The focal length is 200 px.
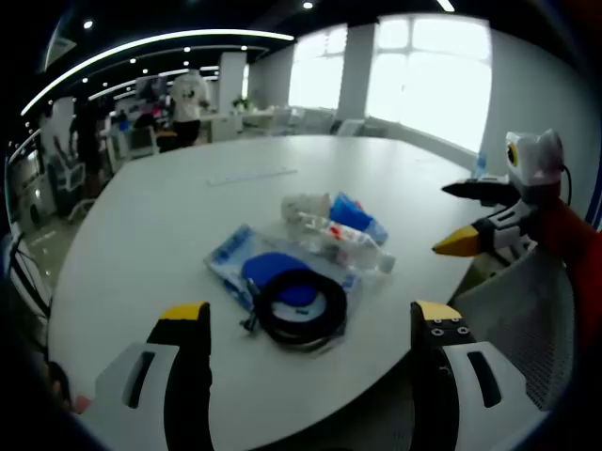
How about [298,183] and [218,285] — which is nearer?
[218,285]

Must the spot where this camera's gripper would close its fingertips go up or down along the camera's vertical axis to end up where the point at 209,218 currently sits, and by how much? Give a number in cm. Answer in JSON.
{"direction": "up", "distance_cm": 5.5}

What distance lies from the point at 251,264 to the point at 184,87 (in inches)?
105.79

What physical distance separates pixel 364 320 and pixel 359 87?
3.255 m

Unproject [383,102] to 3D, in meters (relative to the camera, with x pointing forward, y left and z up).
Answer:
(2.338, -1.045, 1.665)

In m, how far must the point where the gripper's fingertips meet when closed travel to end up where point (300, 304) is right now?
0.129

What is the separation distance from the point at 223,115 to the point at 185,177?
9.153 ft

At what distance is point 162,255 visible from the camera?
0.277 metres

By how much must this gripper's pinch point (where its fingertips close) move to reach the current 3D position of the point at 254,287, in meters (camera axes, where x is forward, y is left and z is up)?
(0.107, 0.066, -0.033)

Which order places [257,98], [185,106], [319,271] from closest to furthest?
[319,271] → [185,106] → [257,98]

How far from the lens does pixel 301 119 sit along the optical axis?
2.556 meters

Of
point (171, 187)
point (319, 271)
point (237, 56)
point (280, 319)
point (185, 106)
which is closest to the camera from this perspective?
point (280, 319)

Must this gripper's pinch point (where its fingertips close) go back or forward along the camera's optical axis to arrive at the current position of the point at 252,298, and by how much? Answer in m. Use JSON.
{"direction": "forward", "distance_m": 0.103}

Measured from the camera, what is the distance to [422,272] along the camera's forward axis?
1.017 feet

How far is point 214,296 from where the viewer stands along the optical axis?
9.29 inches

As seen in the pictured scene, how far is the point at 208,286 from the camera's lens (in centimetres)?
24.8

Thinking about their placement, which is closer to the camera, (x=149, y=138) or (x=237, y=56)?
(x=149, y=138)

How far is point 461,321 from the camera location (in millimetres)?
70

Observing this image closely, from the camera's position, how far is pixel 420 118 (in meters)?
1.976

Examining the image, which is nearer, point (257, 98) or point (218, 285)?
point (218, 285)

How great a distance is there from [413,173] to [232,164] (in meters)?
0.792

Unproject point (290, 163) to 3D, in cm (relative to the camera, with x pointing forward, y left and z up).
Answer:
(73.0, 7.2, 21.6)

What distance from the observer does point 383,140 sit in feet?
5.364

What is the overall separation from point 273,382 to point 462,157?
2488 millimetres

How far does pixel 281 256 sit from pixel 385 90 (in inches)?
114.56

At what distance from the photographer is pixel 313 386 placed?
153 millimetres

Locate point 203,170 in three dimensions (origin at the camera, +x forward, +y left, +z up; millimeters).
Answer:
(613, 369, 174)
